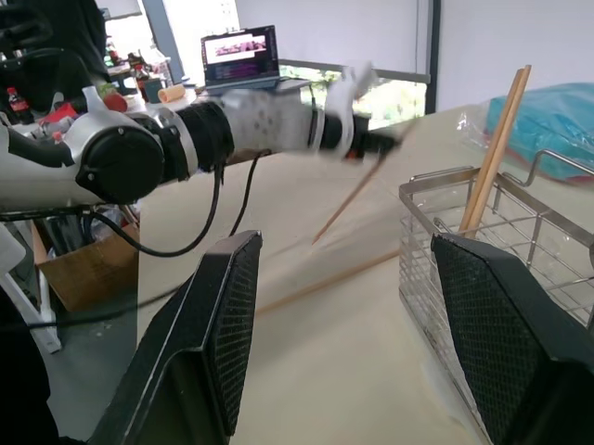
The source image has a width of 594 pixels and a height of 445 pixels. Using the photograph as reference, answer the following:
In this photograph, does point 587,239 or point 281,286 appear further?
point 281,286

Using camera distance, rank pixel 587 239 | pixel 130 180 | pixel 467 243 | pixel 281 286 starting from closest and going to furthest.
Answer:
pixel 467 243 → pixel 587 239 → pixel 130 180 → pixel 281 286

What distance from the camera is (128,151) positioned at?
273mm

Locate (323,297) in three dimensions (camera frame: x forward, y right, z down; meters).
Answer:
(0.411, 0.036, 0.084)

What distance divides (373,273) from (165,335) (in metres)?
0.390

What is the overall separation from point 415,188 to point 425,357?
0.156 metres

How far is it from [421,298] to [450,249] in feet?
0.892

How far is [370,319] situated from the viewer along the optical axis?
378mm

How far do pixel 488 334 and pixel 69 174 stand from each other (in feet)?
0.966

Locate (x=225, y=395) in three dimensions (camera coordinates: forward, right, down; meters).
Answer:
(0.065, -0.012, 0.031)

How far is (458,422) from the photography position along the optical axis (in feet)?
0.913

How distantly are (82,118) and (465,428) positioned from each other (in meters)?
0.376

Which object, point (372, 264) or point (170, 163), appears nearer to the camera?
point (170, 163)

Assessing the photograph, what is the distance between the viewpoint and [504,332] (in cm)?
6.5

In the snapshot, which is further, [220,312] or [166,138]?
[166,138]

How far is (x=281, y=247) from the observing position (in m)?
0.495

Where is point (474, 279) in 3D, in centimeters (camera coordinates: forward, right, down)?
(7.6, 3.9, 1.2)

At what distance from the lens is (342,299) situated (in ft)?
1.326

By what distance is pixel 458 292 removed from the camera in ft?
0.276

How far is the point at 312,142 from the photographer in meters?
0.374

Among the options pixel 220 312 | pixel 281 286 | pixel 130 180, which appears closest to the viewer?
pixel 220 312

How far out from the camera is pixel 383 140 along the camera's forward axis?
0.409 metres
